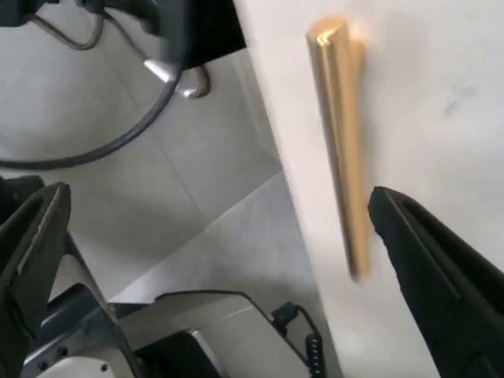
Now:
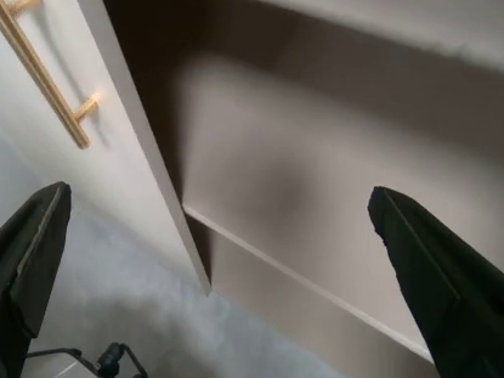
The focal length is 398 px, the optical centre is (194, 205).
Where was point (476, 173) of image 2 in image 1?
out of view
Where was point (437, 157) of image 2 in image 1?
out of view
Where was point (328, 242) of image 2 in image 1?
out of view
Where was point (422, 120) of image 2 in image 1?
out of view
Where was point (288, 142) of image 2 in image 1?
out of view
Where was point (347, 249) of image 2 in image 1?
out of view
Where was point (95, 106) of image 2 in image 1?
out of view
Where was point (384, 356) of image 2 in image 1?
out of view
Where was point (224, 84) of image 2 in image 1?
out of view
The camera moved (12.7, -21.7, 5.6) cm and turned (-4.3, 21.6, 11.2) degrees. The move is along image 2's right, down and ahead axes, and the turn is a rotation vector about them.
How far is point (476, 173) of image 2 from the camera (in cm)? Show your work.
Match in image 1: out of view, so can't triangulate
Estimated depth ≈ 41.3 cm
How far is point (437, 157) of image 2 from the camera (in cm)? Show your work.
Match in image 1: out of view, so can't triangulate
Estimated depth ≈ 42.8 cm
